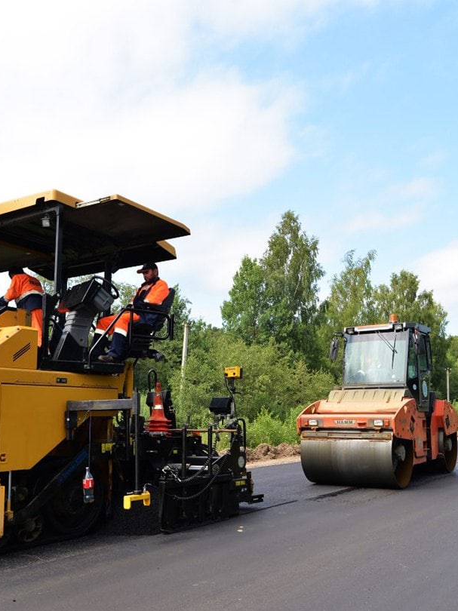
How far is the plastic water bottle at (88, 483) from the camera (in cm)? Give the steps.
Endpoints: (88, 467), (88, 503)
Physical size ≈ 29.7 cm
Apparent size = 503 − 467 = 36 px
Focal length ≈ 630 px
Distance = focal length × physical size / apparent size = 630 × 29.7 / 36 = 519.8 cm
